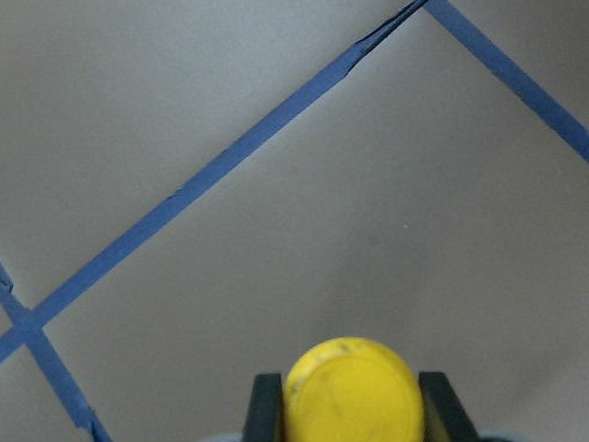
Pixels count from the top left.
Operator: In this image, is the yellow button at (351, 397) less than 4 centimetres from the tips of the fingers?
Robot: yes
